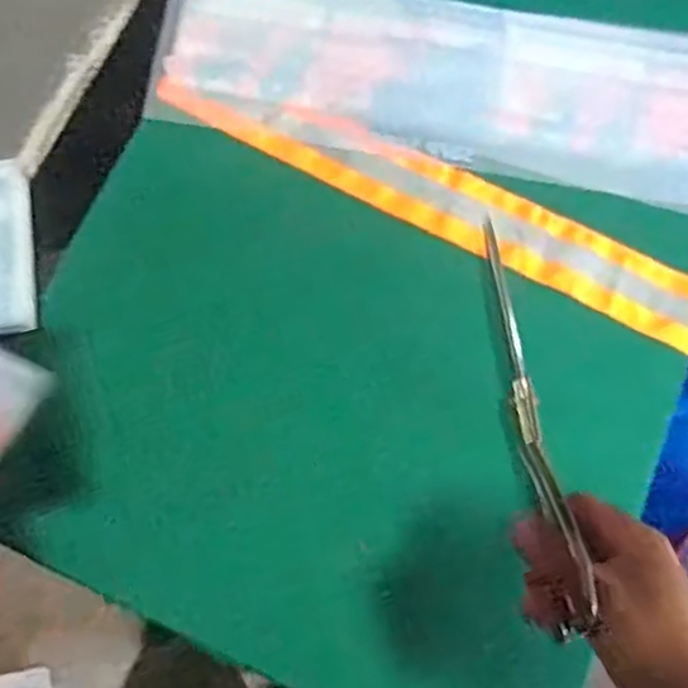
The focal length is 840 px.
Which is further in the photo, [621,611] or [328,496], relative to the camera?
[328,496]

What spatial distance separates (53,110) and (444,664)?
0.44 m

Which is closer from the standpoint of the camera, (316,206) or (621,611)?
(621,611)

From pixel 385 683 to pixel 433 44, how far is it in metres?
0.43

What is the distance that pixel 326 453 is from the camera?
580 mm

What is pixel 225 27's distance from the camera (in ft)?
1.91

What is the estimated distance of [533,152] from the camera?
23.44 inches

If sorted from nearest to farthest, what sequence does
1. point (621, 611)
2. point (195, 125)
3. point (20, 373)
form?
1. point (621, 611)
2. point (20, 373)
3. point (195, 125)

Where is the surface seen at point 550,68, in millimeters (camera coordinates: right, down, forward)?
(153, -205, 606)

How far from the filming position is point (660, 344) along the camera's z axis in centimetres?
57.2

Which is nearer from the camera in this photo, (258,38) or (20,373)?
(20,373)

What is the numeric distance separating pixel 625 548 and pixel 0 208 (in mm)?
422

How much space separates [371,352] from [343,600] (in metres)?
0.16

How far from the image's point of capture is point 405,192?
57.2 centimetres

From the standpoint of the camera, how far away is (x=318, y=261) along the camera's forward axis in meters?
0.58

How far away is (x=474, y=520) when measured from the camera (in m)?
0.56

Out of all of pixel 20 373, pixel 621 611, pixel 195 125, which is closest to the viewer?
pixel 621 611

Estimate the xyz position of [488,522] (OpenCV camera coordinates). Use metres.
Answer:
(0.094, 0.114, 0.561)

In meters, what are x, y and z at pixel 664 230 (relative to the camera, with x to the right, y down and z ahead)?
(0.228, -0.082, 0.596)

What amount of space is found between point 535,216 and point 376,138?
12.4 centimetres

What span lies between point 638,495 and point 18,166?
0.46 m

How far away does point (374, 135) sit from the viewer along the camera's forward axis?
581 millimetres

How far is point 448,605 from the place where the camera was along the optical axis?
55.6 cm
